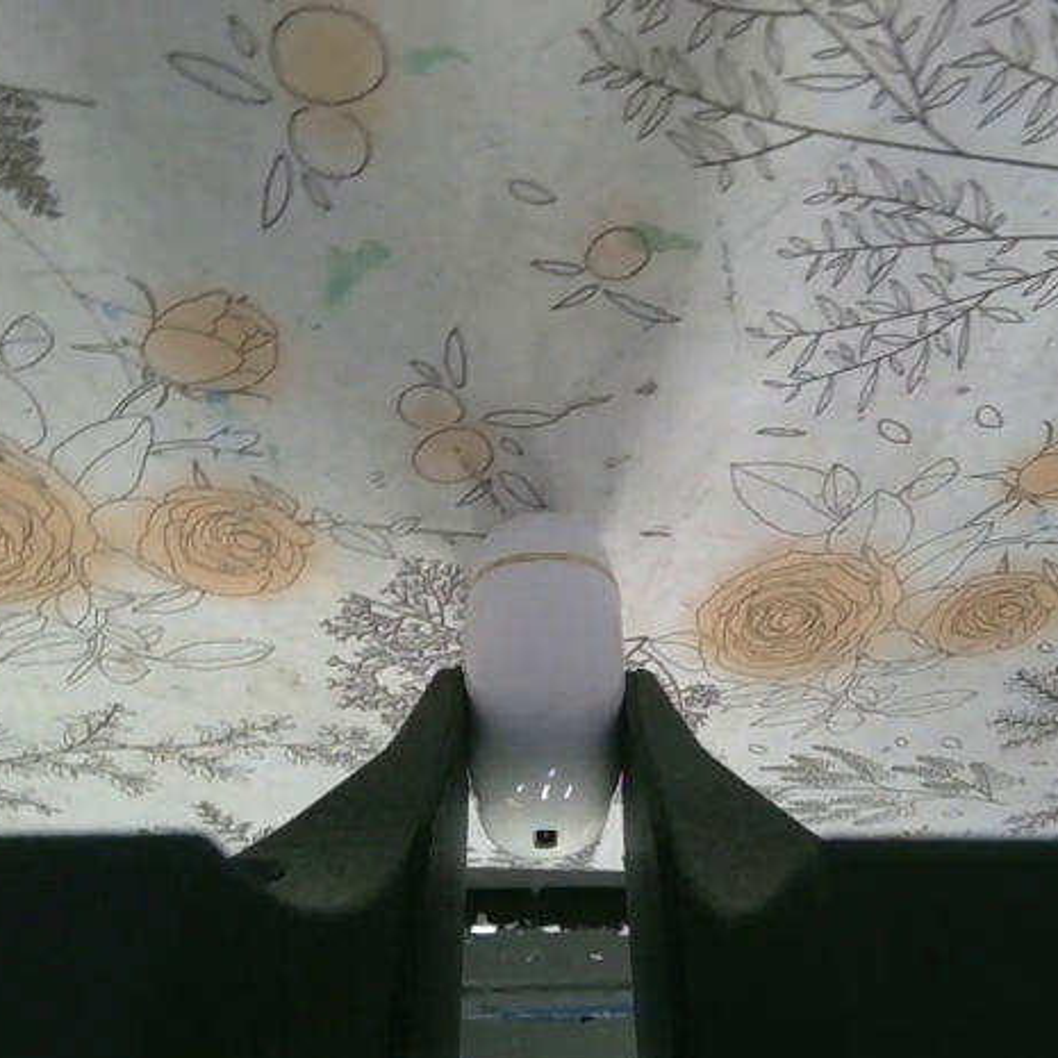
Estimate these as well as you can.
1. Does the white charging case have a width larger than 3.8 centimeters?
A) No
B) Yes
A
2. Report the depth value at the white charging case.
A) 6.0 centimeters
B) 12.6 centimeters
C) 26.5 centimeters
D) 55.5 centimeters
B
3. how long is the thing, the white charging case
A) 2.3 centimeters
B) 5.0 centimeters
C) 11.0 centimeters
B
